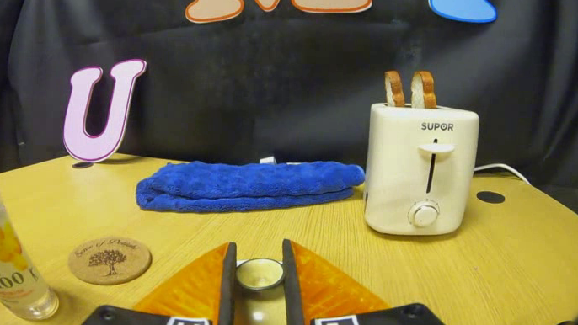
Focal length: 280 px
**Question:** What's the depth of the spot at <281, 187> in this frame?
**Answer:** Around 16.6 in.

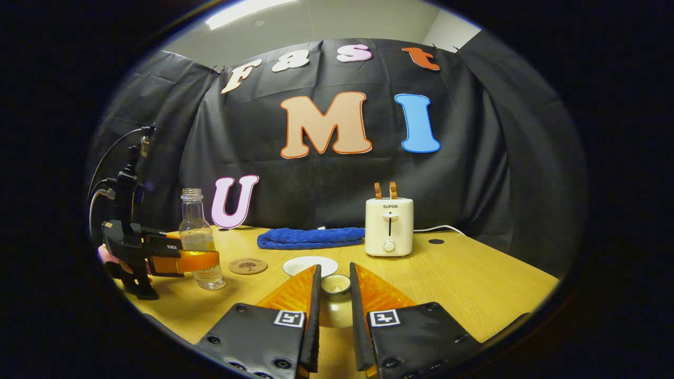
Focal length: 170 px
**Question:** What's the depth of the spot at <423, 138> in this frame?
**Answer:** Around 24.3 in.

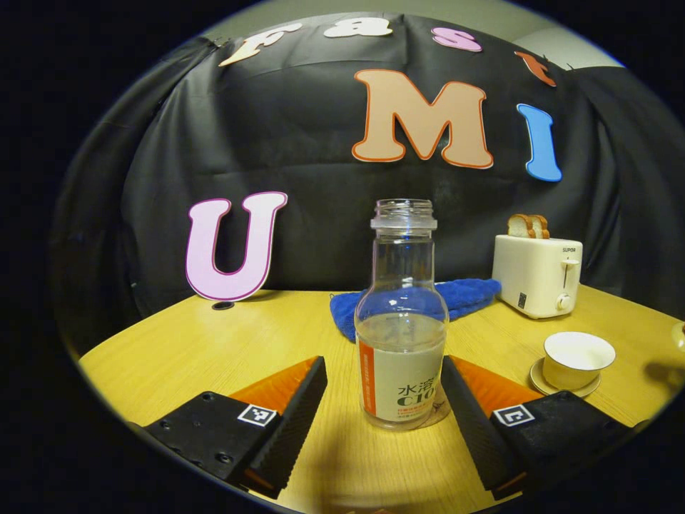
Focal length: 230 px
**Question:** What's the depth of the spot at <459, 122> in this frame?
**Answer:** Around 16.0 in.

